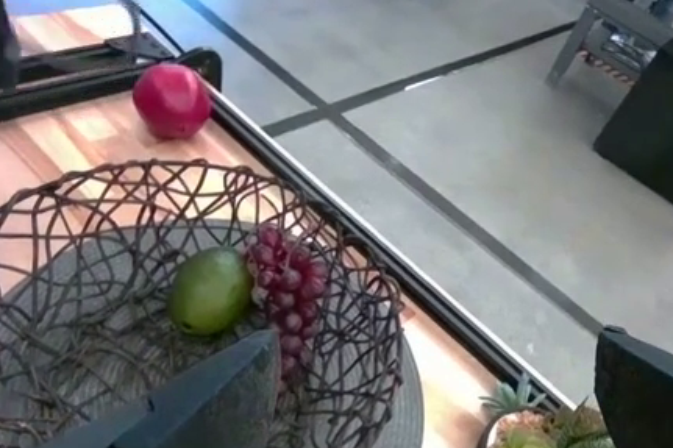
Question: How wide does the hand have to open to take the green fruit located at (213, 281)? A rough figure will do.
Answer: Maybe 63 mm.

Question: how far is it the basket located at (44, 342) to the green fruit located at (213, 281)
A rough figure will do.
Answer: Looks like 141 mm.

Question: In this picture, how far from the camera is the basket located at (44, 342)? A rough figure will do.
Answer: Roughly 397 mm from the viewpoint.

